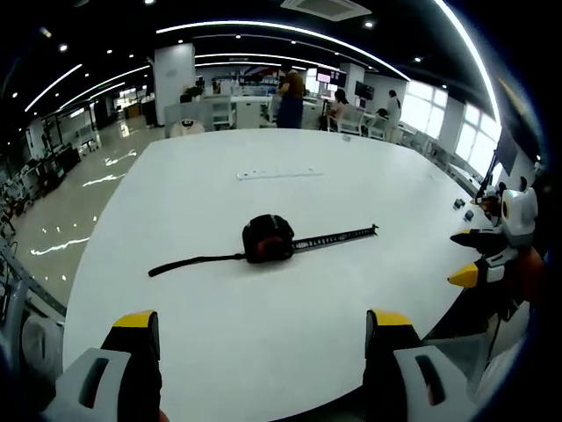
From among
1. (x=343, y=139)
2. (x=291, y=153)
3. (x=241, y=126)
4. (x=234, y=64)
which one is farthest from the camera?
(x=234, y=64)

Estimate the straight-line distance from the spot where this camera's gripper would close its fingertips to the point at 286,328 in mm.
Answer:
167

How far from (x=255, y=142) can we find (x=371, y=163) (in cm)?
57.3

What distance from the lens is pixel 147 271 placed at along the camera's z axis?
29.4cm

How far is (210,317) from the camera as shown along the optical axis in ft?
0.821

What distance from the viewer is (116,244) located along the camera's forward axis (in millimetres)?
326

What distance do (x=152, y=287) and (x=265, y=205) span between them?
0.319 m

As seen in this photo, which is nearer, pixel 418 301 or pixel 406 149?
pixel 418 301

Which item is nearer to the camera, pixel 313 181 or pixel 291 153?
pixel 313 181

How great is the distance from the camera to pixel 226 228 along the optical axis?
395 millimetres

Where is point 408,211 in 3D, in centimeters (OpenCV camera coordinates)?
(48.2, -3.9, 50.5)

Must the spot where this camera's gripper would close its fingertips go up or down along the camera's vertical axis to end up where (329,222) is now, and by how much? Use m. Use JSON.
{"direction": "up", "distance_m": 0.058}

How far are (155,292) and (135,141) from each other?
4.518 metres

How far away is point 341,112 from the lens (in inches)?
94.87

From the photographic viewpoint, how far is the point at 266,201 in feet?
1.548

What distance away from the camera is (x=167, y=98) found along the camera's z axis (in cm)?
370.9

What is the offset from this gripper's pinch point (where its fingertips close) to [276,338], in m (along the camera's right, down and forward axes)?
(0.007, 0.111, 0.119)

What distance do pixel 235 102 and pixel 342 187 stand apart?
284.1 cm

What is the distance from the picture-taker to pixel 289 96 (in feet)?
7.788

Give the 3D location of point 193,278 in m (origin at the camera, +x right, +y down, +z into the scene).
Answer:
(-0.133, 0.098, 0.299)

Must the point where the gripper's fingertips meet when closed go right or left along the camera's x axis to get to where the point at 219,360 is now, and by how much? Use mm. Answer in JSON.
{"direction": "left", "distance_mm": 73}

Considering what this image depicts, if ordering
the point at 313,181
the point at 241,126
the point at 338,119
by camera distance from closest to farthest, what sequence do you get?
1. the point at 313,181
2. the point at 338,119
3. the point at 241,126

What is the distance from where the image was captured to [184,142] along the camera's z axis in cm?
80.8

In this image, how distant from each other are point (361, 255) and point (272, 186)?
0.307m

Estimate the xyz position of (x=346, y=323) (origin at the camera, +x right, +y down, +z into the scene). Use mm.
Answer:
(127, 163, 252)

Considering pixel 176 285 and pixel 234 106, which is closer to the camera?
pixel 176 285

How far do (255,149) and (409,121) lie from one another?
558.9 cm
